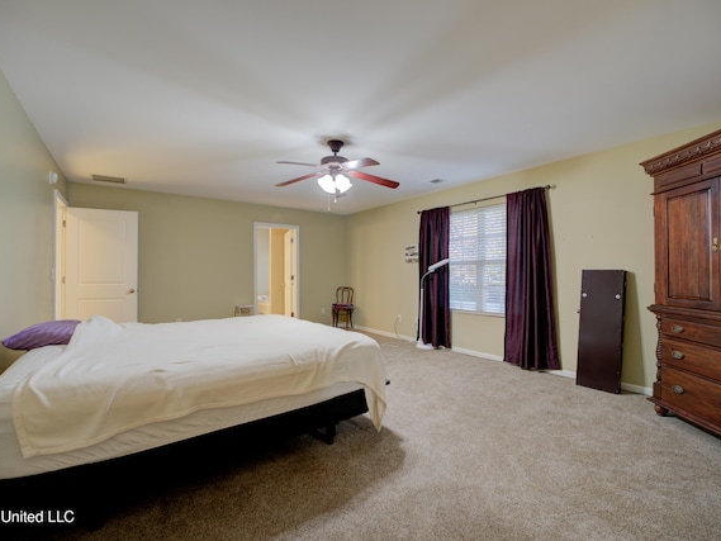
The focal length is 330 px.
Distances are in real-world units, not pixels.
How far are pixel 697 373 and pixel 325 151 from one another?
3.67 meters

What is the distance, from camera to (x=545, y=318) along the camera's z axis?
3.88 metres

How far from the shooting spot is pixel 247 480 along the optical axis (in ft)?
6.38

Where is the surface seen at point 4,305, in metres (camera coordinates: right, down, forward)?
(-2.32, 0.23, 2.23)

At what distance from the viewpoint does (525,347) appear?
3961 millimetres

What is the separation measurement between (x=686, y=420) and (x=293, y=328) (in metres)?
3.31

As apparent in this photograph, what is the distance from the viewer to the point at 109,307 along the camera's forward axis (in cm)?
470

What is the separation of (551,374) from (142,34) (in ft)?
15.3

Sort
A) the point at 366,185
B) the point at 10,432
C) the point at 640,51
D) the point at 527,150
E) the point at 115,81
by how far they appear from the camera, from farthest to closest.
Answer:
the point at 366,185
the point at 527,150
the point at 115,81
the point at 640,51
the point at 10,432

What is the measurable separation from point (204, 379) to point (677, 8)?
3077 mm

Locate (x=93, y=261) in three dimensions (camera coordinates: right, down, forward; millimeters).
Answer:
(-3607, -123, 4576)

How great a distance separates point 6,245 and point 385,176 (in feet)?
11.8

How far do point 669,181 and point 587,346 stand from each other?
1.75 metres

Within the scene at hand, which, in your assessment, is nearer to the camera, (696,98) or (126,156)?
(696,98)

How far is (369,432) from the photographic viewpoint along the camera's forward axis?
2484 mm

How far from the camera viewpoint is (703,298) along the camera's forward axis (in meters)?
2.33

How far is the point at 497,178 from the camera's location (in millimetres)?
4426

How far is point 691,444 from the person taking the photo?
2.23 meters

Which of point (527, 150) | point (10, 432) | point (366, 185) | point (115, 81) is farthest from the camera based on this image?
point (366, 185)

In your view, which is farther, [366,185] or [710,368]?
[366,185]

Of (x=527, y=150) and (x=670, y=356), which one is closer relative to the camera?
(x=670, y=356)

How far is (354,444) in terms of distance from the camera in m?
2.33

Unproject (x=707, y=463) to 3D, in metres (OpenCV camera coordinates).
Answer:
(2.19, 1.21, 2.01)
